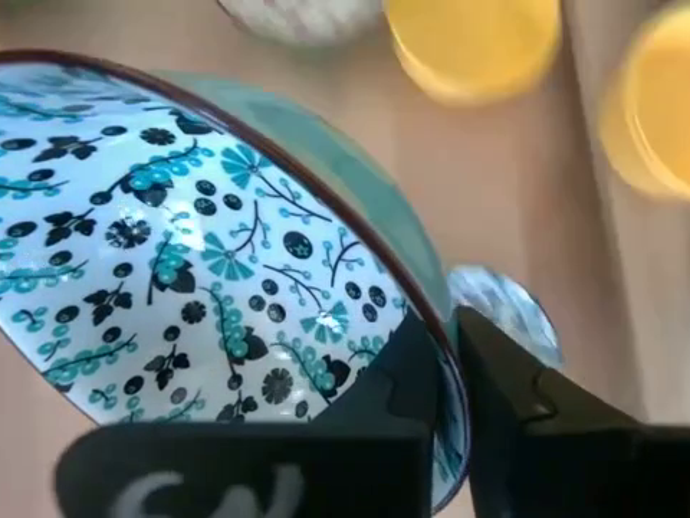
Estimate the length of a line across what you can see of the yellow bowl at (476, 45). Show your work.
True span ≈ 11.9 cm
Opposite edges: (396, 52), (555, 52)
Span in the image = 555 - 396 = 159 px
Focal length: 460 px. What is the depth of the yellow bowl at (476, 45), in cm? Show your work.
Distance = focal length * true span / span in the image = 460 * 11.9 / 159 = 34.4 cm
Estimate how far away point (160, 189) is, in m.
0.134
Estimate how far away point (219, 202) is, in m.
0.137
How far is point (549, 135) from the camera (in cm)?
34.9
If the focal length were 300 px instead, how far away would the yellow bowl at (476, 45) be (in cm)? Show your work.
Distance = focal length * true span / span in the image = 300 * 11.9 / 159 = 22.5 cm
